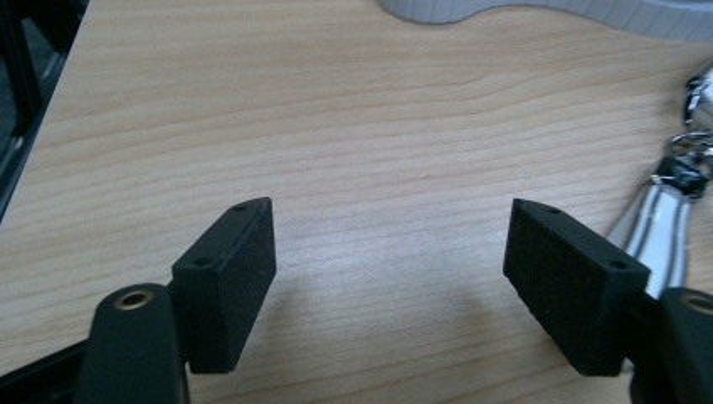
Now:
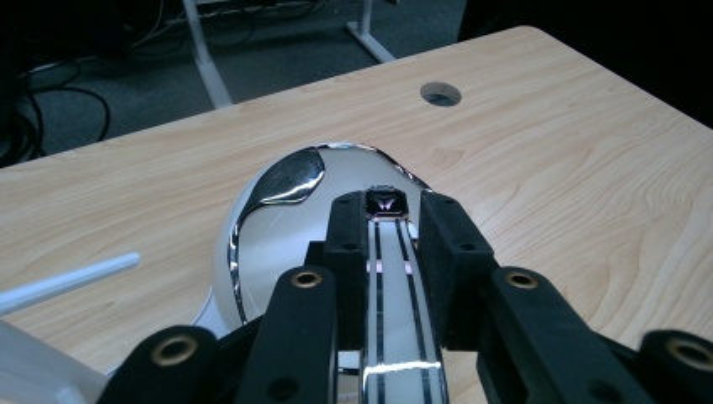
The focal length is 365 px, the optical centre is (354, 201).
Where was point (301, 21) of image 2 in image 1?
out of view
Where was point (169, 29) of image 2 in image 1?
out of view
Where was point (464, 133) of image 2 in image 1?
out of view
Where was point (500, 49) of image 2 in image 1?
out of view
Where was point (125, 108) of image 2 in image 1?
out of view
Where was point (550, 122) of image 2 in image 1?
out of view
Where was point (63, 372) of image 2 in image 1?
out of view
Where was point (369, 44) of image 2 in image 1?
out of view
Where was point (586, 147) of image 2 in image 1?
out of view
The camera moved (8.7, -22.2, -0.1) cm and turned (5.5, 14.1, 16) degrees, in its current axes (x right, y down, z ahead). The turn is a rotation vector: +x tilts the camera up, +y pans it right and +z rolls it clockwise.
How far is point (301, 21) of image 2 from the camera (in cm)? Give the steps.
Match in image 1: out of view, so can't triangulate
Estimated depth ≈ 185.0 cm
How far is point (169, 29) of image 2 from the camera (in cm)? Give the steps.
Match in image 1: out of view, so can't triangulate
Estimated depth ≈ 171.6 cm
